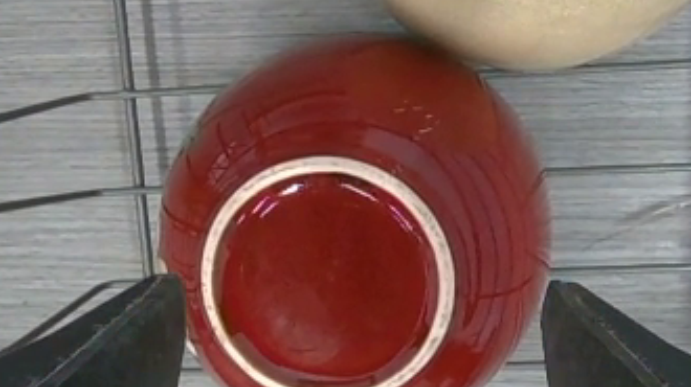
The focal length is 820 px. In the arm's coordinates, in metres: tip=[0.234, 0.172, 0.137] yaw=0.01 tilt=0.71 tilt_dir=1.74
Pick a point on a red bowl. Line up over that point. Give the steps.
Red bowl: pixel (354, 206)
Going straight down, the gripper lands at: (381, 257)
Gap right in the image ~ -0.007 m
Gap up in the image ~ 0.012 m
Image right, in the arm's axes = (cos(yaw), sin(yaw)) = (cos(0.01), sin(0.01)) = (1.000, 0.010)
Image up, in the arm's axes = (-sin(yaw), cos(yaw)) = (-0.010, 1.000)
Move = gap right * image right + gap up * image up = -0.007 * (1.000, 0.010) + 0.012 * (-0.010, 1.000) = (-0.007, 0.012) m
Goal = tip + move = (0.234, 0.172) + (-0.007, 0.012) = (0.227, 0.184) m
Distance to move = sqrt((-0.007)**2 + 0.012**2) = 0.014 m
Lined up before the move (within 0.02 m)? 0.014 < 0.02, so yes
